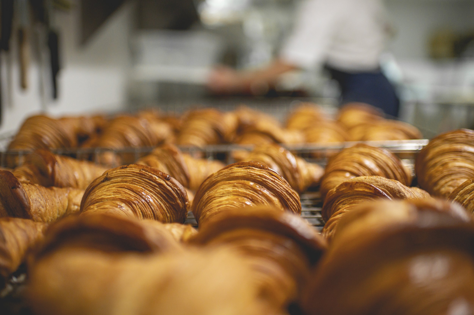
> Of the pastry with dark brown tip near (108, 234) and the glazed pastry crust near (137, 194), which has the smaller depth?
The pastry with dark brown tip
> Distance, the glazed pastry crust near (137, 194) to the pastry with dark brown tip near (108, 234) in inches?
3.0 in
